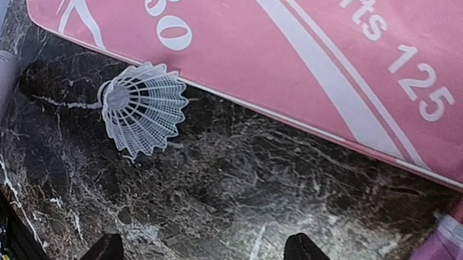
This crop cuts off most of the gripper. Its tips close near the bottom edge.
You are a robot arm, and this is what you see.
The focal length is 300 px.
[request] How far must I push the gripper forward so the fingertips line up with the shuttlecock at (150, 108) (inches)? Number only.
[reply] 5.5
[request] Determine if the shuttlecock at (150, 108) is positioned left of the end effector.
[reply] yes
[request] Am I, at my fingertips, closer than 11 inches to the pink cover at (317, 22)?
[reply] yes
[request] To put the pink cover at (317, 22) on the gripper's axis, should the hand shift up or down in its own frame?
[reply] up
